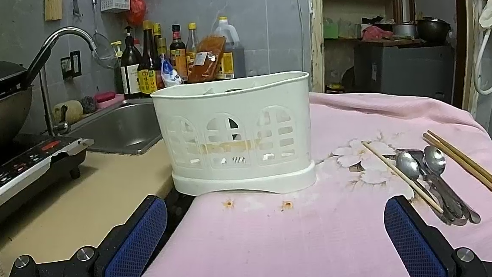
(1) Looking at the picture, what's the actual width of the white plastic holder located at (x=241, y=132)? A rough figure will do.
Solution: 173 millimetres
